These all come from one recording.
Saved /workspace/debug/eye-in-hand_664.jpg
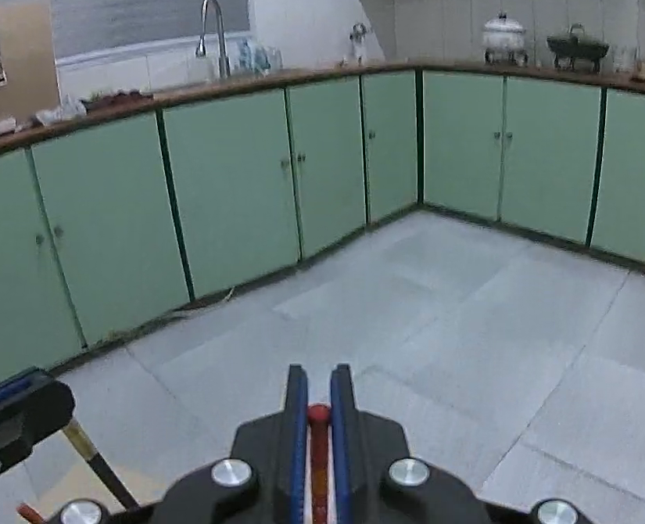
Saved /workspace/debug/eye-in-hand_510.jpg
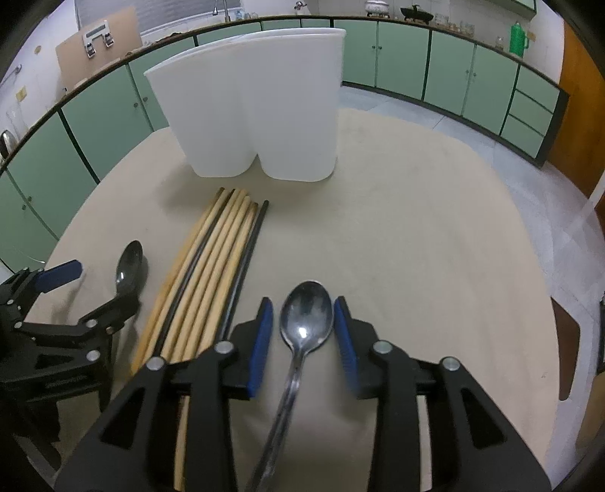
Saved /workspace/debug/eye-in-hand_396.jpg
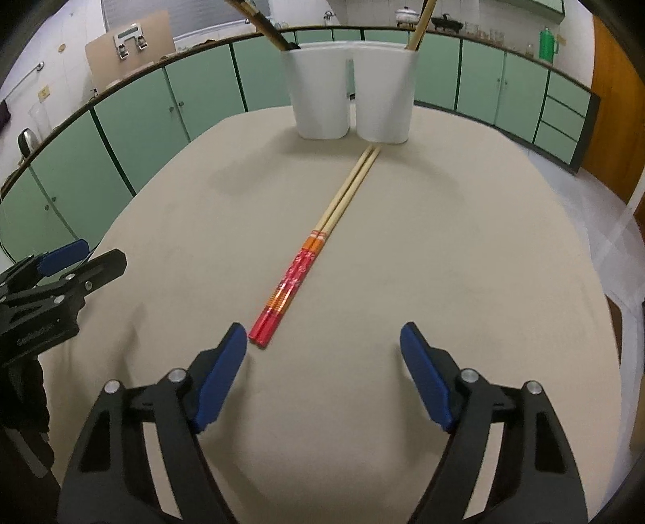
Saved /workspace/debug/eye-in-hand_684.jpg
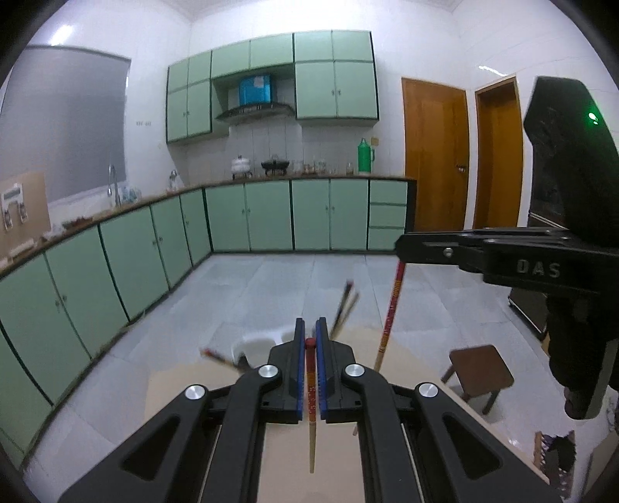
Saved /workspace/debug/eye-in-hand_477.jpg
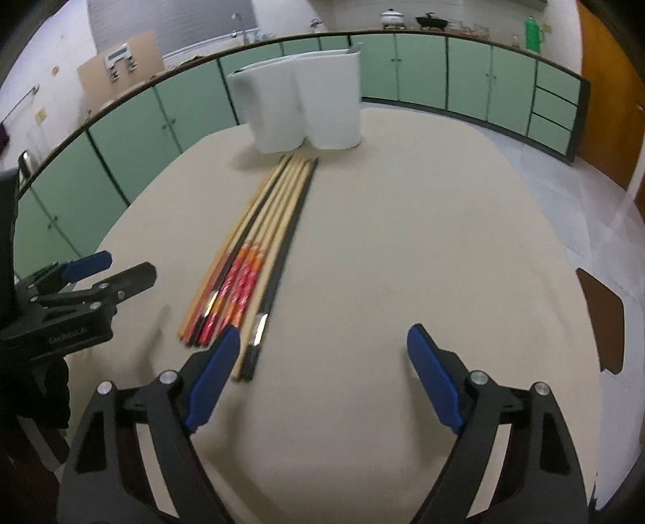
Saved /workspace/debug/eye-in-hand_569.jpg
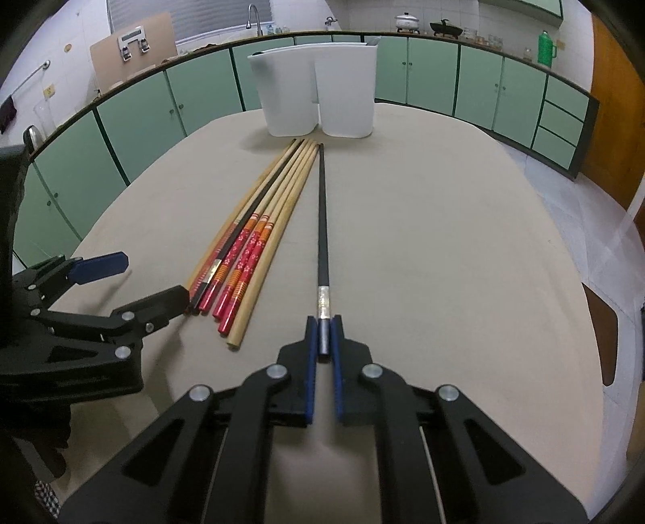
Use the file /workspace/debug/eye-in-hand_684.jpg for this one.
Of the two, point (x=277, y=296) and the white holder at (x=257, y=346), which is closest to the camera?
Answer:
white holder at (x=257, y=346)
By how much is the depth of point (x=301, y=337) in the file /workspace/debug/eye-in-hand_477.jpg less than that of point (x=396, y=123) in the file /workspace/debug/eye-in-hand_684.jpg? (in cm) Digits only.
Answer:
207
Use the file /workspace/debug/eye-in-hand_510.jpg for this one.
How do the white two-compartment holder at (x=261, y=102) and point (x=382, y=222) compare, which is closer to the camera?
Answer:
white two-compartment holder at (x=261, y=102)
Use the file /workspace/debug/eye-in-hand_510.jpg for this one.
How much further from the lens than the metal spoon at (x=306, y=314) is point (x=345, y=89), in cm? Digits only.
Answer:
168
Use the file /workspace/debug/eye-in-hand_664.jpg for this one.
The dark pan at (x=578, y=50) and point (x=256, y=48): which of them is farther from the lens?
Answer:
point (x=256, y=48)
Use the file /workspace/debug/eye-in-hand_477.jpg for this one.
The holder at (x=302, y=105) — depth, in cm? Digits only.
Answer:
24
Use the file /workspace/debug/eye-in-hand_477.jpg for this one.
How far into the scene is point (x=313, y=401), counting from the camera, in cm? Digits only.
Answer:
11
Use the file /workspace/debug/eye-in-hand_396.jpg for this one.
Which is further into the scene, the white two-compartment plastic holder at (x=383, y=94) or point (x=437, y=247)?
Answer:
white two-compartment plastic holder at (x=383, y=94)
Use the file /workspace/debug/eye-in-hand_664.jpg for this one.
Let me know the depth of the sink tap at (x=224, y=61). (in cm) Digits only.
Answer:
191
